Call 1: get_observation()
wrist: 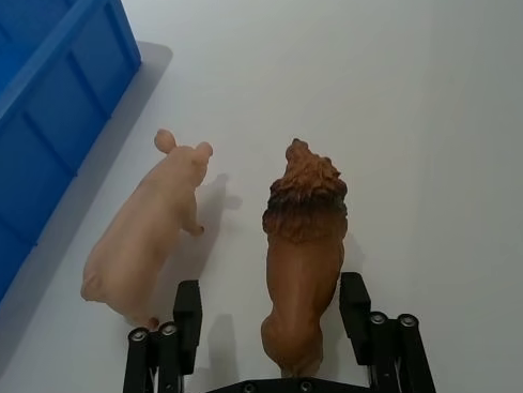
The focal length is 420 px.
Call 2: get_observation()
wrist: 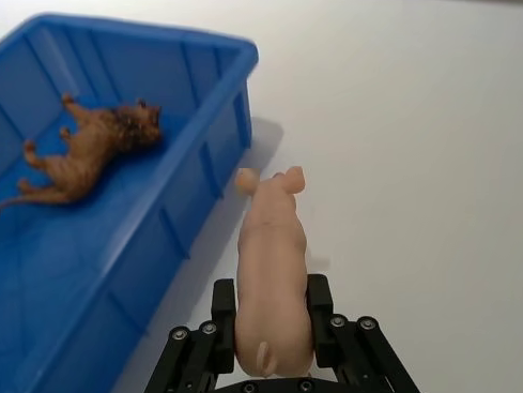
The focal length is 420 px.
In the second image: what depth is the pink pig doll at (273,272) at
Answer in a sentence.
That's 0.16 metres.
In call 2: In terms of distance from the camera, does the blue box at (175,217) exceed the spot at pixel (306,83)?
No.
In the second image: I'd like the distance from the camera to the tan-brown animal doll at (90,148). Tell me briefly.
Approximately 0.27 metres.
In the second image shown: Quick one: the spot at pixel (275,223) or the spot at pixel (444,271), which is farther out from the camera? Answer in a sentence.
The spot at pixel (444,271), it's more distant.
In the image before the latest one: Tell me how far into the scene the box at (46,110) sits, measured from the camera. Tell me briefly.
Close to 0.21 metres.
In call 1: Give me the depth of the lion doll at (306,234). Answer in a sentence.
It's about 0.17 metres away.
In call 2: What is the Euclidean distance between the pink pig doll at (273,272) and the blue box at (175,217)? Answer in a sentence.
That's roughly 0.08 metres.
